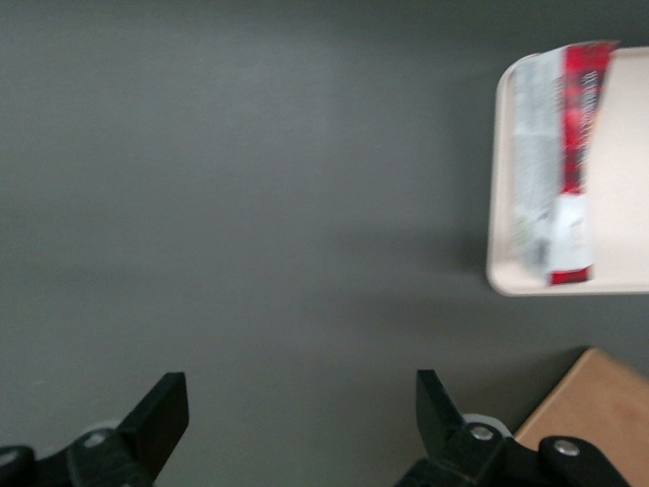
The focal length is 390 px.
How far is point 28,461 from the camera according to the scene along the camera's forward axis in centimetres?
9.7

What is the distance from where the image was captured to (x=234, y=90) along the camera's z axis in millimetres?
439

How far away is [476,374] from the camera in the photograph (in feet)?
1.676

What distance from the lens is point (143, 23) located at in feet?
1.403

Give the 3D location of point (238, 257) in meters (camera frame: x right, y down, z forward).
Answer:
(-0.110, 0.010, 0.488)

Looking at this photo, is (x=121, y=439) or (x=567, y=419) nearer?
(x=121, y=439)

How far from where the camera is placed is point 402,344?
19.91 inches

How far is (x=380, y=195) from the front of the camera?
0.460m

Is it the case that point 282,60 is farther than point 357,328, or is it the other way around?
point 357,328

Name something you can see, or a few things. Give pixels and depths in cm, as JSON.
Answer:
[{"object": "tray", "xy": [624, 152], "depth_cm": 43.3}, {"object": "box", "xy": [567, 163], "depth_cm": 34.2}]

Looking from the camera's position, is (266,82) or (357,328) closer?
(266,82)

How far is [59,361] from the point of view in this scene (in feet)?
1.767

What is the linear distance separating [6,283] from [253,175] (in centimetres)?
36.3

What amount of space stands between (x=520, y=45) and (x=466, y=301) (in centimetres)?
29.3

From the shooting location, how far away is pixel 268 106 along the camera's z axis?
0.442 meters

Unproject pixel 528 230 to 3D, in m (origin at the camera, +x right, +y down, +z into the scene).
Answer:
(0.222, -0.020, 0.432)

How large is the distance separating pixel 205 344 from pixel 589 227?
49.5 centimetres

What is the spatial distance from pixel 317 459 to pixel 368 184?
39.2 centimetres
